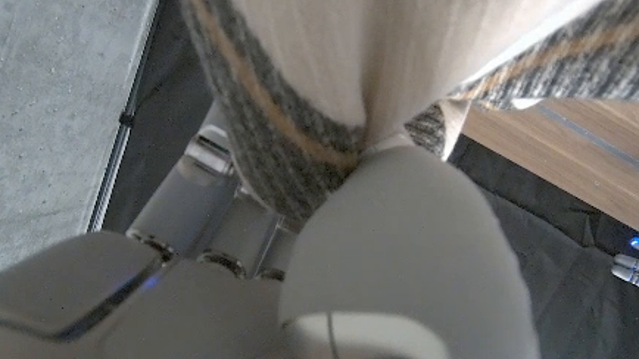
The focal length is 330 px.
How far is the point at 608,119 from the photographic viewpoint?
1.298ft

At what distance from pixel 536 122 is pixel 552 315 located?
644mm

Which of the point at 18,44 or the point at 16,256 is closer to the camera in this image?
the point at 18,44

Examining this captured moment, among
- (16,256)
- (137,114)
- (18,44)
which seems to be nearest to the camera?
(18,44)

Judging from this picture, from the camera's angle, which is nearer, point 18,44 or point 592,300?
point 18,44

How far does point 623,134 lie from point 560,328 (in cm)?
69.4

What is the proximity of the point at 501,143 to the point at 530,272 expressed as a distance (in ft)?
1.366

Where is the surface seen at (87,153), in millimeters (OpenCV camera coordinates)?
(-502, -49, 735)

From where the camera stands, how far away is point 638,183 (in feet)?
1.689

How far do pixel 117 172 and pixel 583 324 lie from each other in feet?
4.249

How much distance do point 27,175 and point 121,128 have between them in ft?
0.788

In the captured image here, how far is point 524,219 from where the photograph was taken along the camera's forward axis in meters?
0.828

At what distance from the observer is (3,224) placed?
58.6 cm

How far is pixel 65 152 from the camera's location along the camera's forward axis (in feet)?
2.194

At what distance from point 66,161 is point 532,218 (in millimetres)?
1083

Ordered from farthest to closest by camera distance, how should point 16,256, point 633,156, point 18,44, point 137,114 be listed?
1. point 137,114
2. point 16,256
3. point 18,44
4. point 633,156

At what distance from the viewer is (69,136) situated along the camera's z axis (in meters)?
0.661

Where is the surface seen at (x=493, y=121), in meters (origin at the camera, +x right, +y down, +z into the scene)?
(0.309, -0.093, 0.570)

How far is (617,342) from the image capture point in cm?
86.4

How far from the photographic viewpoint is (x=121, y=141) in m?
0.812

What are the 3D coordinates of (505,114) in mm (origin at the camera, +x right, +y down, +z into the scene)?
(300, -96, 519)

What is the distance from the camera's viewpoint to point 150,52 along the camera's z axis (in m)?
0.778
